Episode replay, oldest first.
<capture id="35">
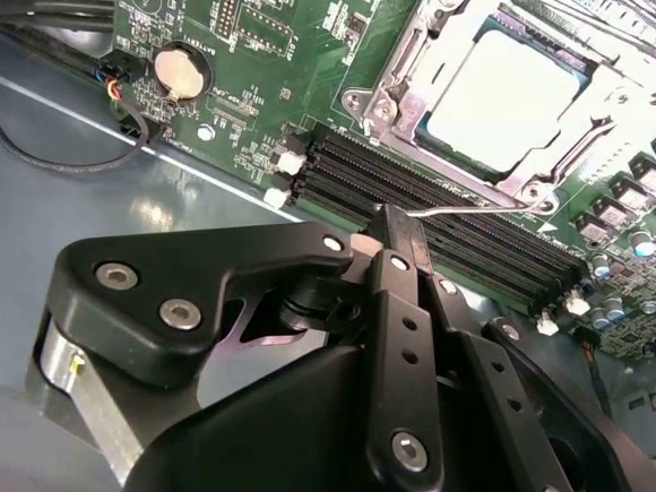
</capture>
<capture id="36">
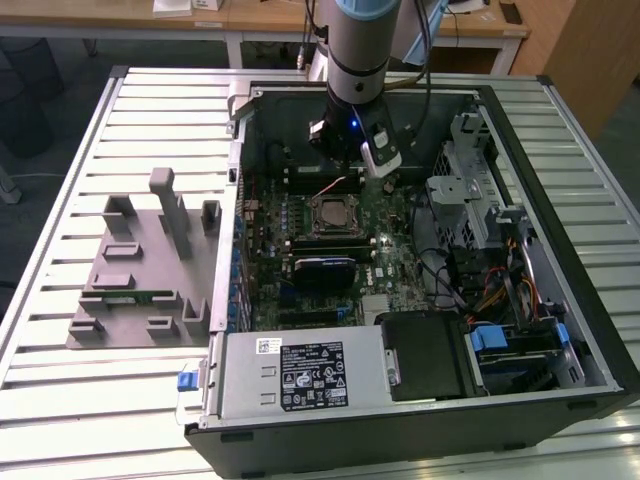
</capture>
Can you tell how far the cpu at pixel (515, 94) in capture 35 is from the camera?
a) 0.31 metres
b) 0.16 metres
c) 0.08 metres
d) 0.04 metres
b
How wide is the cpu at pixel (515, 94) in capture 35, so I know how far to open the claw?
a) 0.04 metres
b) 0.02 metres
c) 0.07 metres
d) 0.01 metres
a
